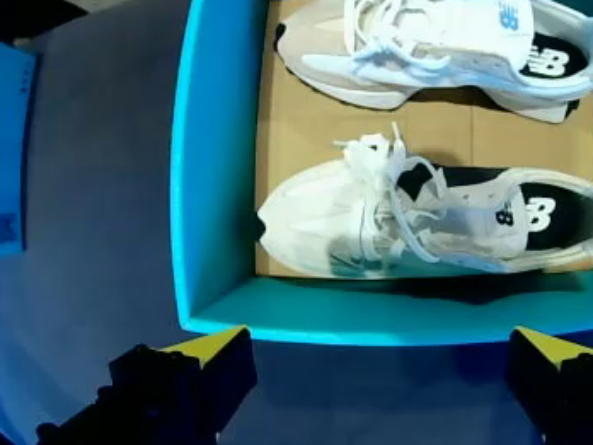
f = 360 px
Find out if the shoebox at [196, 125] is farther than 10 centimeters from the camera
Yes.
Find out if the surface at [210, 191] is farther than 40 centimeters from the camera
No.
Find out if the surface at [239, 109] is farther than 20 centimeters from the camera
Yes.
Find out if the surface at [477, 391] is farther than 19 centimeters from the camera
Yes.
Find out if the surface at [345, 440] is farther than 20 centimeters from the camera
Yes.
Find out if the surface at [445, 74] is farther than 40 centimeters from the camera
No.
